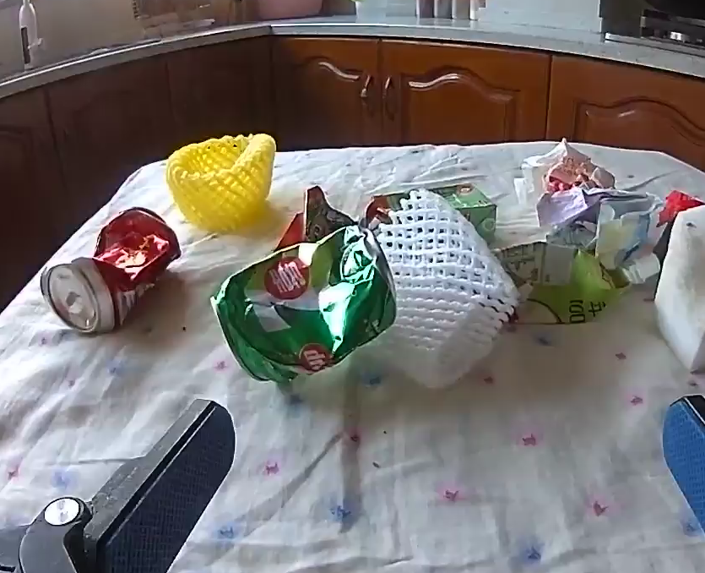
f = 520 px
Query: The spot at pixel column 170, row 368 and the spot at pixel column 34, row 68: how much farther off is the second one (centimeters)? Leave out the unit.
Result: 100.9
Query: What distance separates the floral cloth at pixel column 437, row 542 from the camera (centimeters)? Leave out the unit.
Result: 17.9
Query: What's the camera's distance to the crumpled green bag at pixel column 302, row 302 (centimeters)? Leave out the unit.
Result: 25.9
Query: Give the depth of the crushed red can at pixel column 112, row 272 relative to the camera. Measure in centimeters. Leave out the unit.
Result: 29.5
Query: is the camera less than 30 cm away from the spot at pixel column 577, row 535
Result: Yep
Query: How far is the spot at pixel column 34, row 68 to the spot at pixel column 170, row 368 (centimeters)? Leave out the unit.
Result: 151.9
